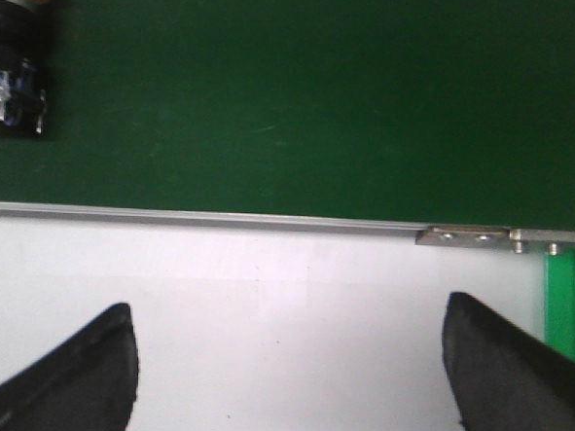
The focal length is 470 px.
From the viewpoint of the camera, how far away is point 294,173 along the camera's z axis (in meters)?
0.229

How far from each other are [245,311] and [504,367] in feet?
0.704

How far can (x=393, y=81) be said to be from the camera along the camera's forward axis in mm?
229

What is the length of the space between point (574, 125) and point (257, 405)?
0.729ft

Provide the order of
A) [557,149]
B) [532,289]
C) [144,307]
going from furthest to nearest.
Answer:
[144,307] → [532,289] → [557,149]

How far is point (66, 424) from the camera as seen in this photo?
83 millimetres

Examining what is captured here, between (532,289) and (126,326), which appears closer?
(126,326)

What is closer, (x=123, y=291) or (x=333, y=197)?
(x=333, y=197)

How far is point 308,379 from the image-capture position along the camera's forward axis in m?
0.281

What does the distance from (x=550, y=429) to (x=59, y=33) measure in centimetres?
27.1

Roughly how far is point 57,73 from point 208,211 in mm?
109

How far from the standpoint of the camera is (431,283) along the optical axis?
28.0cm

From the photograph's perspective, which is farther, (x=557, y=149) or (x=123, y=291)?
(x=123, y=291)

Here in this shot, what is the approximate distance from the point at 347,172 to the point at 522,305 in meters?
0.134

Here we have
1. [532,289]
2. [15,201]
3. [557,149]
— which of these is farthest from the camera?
[532,289]

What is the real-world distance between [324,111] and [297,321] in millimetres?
127

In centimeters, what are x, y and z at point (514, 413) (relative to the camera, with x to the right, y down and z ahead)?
(4.0, 3.5, 8.6)

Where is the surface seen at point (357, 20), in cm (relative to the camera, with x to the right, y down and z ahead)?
(3.5, -9.7, 23.5)

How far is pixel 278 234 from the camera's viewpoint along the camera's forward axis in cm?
29.5

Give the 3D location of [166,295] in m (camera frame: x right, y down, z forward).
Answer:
(-0.074, 0.049, 0.297)

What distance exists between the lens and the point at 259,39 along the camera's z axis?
0.786 ft

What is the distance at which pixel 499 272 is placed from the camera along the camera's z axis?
0.903ft

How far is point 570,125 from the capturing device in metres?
0.217
